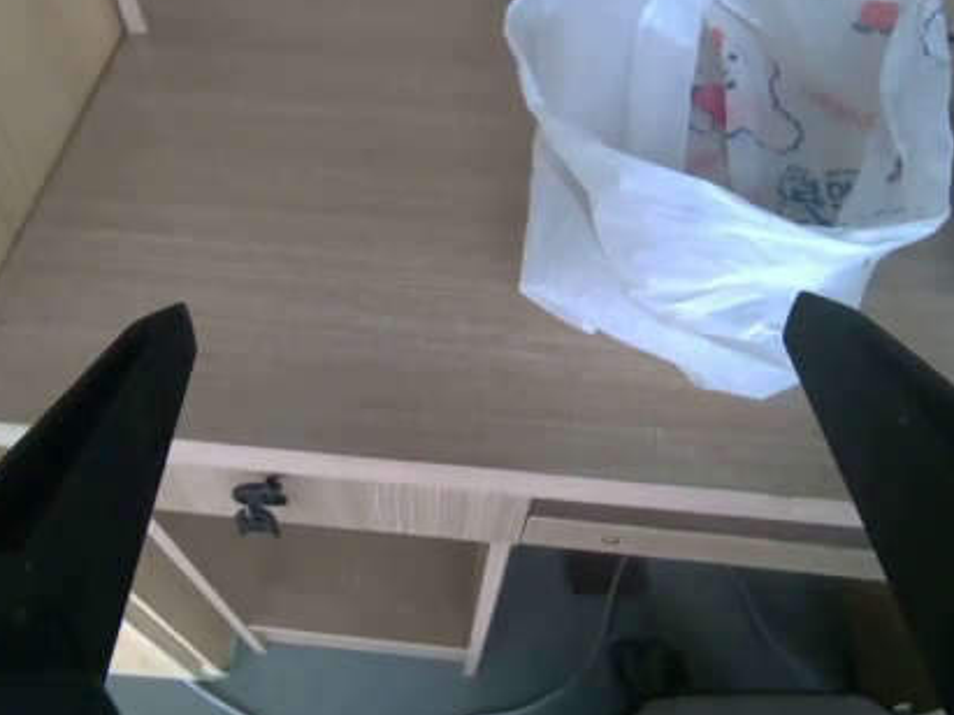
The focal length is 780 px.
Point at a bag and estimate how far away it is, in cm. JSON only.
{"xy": [732, 56], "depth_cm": 50.1}
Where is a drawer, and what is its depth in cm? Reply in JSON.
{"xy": [347, 504], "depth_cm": 46.2}
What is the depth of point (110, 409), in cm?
9.8
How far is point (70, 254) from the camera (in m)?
0.444
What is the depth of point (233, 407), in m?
0.391
